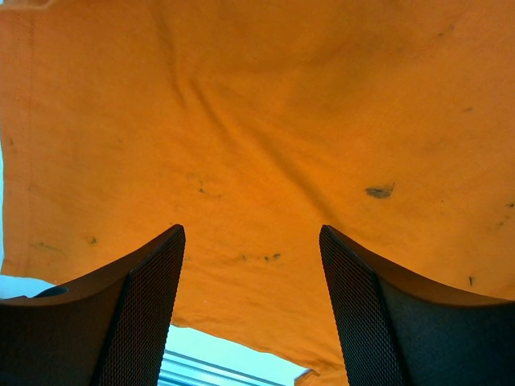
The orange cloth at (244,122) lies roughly 10 centimetres from the fingertips.
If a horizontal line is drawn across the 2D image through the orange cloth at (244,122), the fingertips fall below it.
